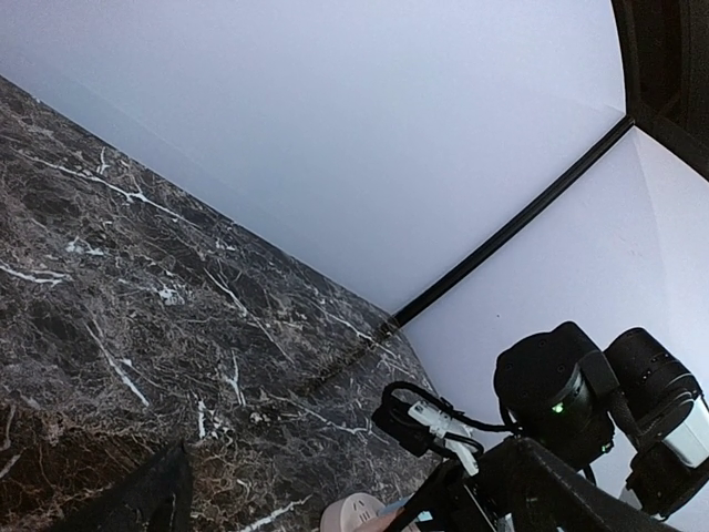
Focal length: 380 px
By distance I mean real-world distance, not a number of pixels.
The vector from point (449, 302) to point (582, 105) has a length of 25.7 inches.
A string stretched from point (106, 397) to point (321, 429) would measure 10.4 inches.
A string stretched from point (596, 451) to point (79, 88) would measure 27.9 inches.
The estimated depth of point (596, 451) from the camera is 8.3 inches.
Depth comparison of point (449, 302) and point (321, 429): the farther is point (449, 302).
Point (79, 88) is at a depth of 16.0 inches.
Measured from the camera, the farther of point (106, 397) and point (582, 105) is point (582, 105).
